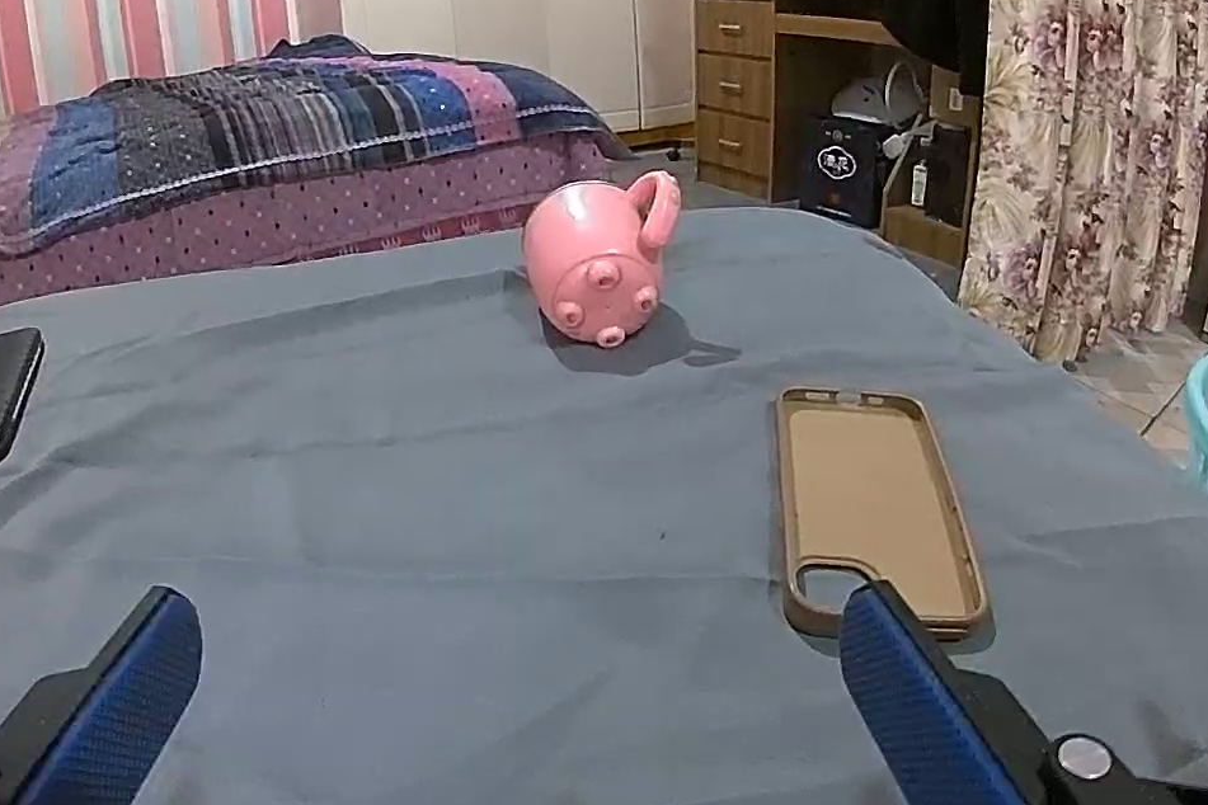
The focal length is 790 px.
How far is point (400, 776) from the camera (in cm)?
20.3
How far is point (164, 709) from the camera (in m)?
0.095
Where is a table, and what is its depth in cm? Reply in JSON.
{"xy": [390, 559], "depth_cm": 28.7}
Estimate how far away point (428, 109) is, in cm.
129.0
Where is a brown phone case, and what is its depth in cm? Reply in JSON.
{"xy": [879, 508], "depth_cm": 28.8}
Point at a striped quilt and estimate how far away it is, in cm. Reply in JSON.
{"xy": [212, 140], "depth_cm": 117.3}
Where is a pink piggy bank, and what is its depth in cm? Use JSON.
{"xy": [600, 260], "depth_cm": 40.7}
